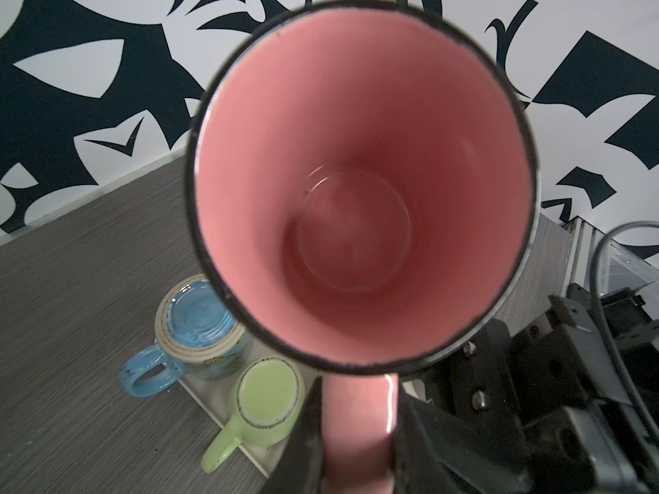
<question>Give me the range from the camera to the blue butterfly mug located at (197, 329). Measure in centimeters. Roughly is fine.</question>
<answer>28 centimeters</answer>
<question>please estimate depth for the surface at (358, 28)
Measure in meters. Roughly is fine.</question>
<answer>0.07 meters</answer>
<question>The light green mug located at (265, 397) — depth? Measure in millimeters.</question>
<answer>269 millimeters</answer>
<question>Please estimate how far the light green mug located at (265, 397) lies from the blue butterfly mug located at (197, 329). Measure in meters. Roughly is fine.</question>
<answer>0.09 meters</answer>
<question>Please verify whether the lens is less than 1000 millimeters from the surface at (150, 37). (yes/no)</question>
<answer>Yes</answer>
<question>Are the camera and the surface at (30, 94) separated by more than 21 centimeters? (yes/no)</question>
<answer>Yes</answer>
